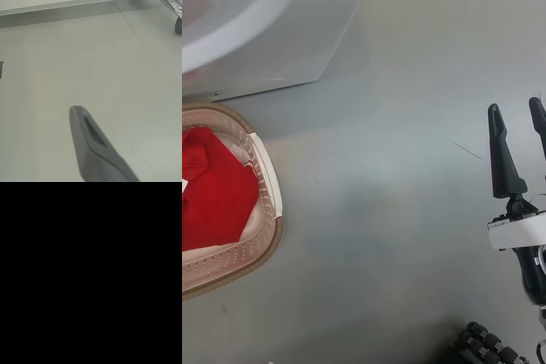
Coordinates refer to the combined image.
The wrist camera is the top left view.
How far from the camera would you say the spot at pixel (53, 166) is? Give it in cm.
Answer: 44.7 cm
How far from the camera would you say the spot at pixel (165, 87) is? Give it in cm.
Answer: 61.6 cm
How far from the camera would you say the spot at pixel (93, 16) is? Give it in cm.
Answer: 83.9 cm
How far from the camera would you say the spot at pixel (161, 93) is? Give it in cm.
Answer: 60.4 cm
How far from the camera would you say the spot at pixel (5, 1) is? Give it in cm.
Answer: 70.6 cm
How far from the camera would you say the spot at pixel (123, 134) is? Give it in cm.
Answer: 51.4 cm
